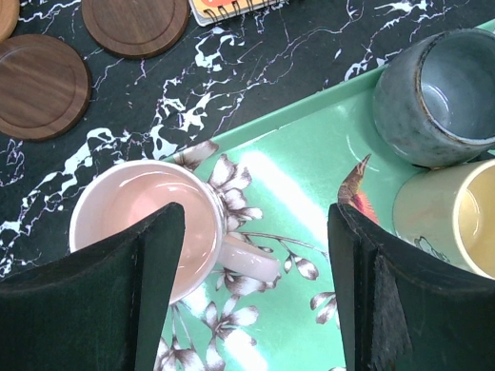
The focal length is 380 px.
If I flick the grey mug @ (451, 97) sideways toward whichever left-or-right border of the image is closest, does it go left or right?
Right

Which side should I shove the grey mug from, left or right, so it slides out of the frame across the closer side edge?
Left

